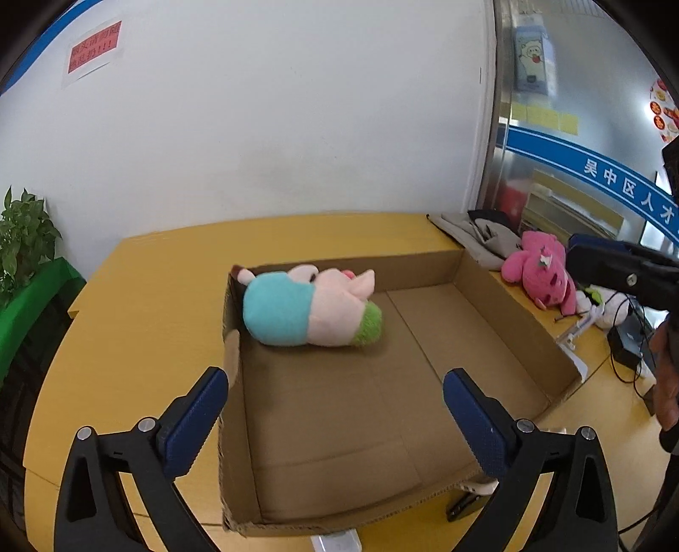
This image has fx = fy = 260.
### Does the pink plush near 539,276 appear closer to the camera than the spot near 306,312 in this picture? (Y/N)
N

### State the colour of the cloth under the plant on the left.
The cloth under the plant is green.

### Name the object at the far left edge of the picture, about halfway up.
A leafy green plant

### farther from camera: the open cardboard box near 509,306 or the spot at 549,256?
the spot at 549,256

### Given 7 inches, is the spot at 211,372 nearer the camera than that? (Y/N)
Y

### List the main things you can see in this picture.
There is a cardboard box, some plush toys, a table, a leafy plant, a green cloth, a red sign on the wall and a black two-fingered gripper.

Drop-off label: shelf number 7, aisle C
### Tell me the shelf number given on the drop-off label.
Shelf number 7

